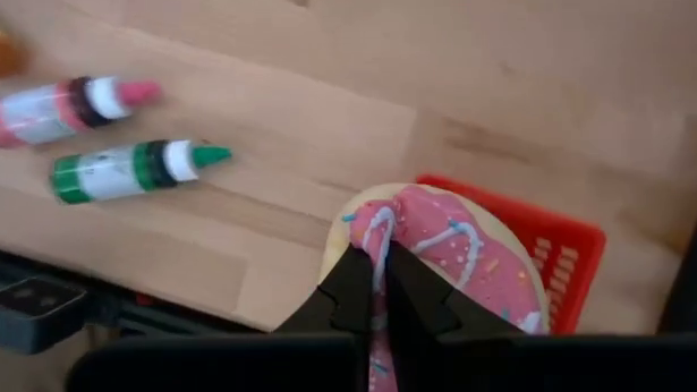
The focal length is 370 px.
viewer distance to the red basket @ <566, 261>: 22 cm
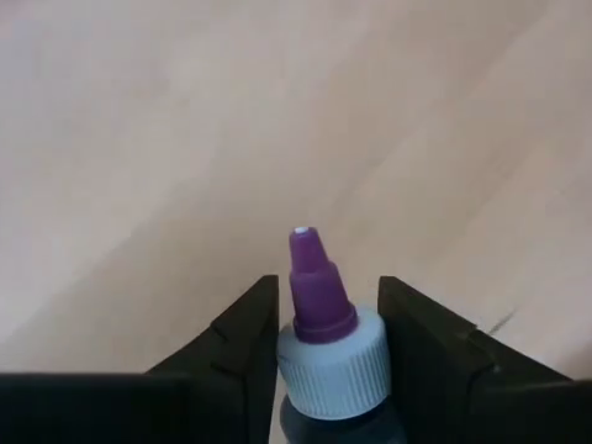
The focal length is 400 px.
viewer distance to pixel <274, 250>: 17 cm
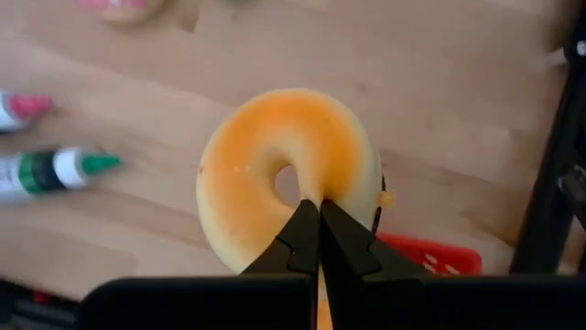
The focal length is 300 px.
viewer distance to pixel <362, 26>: 24 cm
